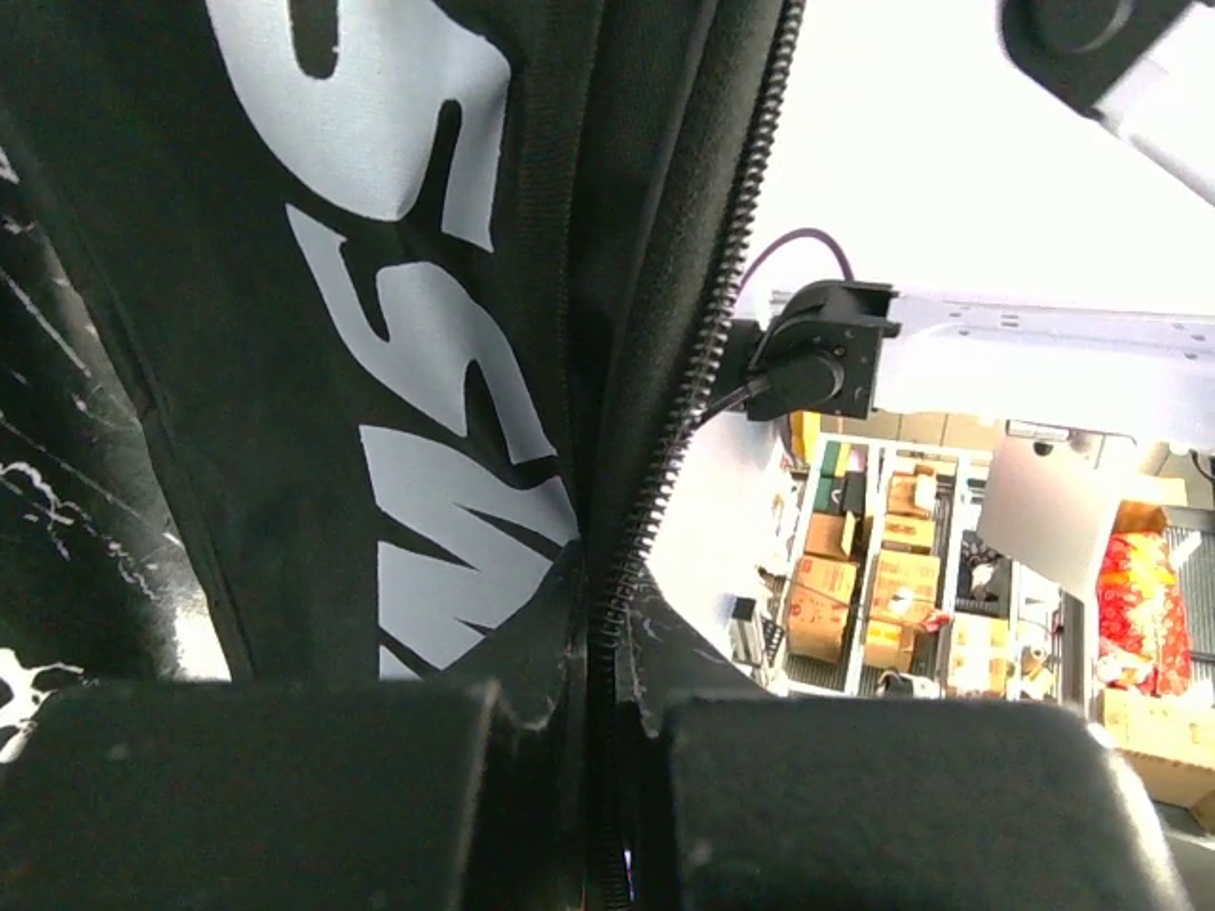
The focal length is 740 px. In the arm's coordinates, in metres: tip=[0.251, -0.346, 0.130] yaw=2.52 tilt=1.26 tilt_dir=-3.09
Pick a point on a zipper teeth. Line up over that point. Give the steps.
Zipper teeth: pixel (610, 621)
Going straight down, the gripper lands at: (432, 531)
Error right in the picture ≈ -0.045 m (measured in the arm's xy plane; from this camera angle, the point appears right of the landing spot)
Error up in the picture ≈ 0.010 m (measured in the arm's xy plane; from this camera angle, the point appears below the landing spot)
Picture right, in the arm's axes = (cos(yaw), sin(yaw)) = (cos(2.52), sin(2.52)) = (-0.813, 0.582)
Picture up, in the arm's axes = (-sin(yaw), cos(yaw)) = (-0.582, -0.813)
Move = error right × picture right + error up × picture up = -0.045 × (-0.813, 0.582) + 0.010 × (-0.582, -0.813) = (0.031, -0.034) m
New position = tip + move = (0.251, -0.346) + (0.031, -0.034) = (0.282, -0.380) m
Distance to move = √(0.031² + (-0.034)²) = 0.046 m
Lined up before moving (within 0.02 m)? 0.046 ≥ 0.02, so no
